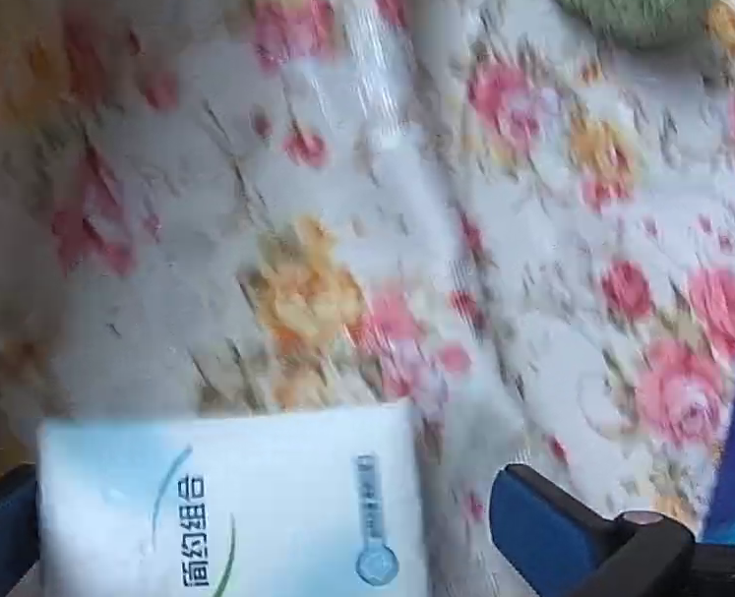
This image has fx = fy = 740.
| deeper of point 51,122 and point 548,120 | Point 548,120 |
| farther target (point 630,44, point 417,208) | Point 630,44 |
| range delta point 355,7 minus point 49,433 | 4.9 cm |
| point-to-point distance point 539,483–point 630,44 | 15.0 cm |
| sensor-to-point 539,483 distance | 12.0 cm |
